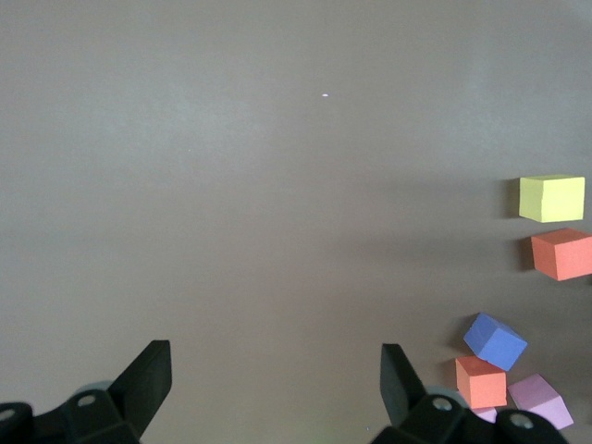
Question: Pick the nearer of pixel (418, 390) and pixel (496, 134).
Answer: Pixel (418, 390)

Question: What is the distance between the camera and pixel (237, 197), in cm? Write numbers in words.
Answer: Fifty-nine centimetres

Question: Estimate the camera's range to pixel (108, 213). Answer in cm. Write numbers in words.
Answer: Sixty-one centimetres

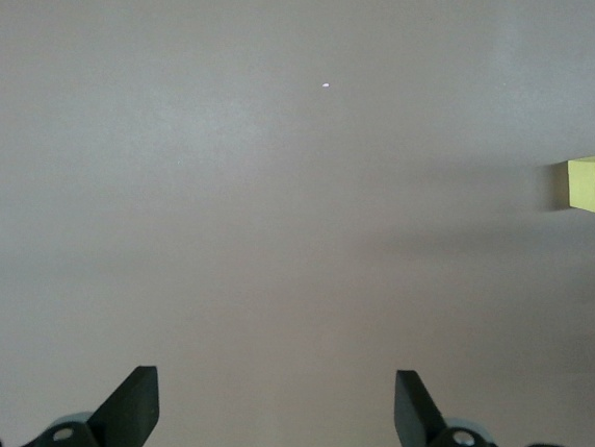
Question: What is the distance between the camera and pixel (568, 76), in cm? Write numbers in words.
Answer: Fifty-two centimetres

Question: Estimate the camera's range to pixel (359, 176). Answer in cm. Write numbers in words.
Answer: Fifty-seven centimetres

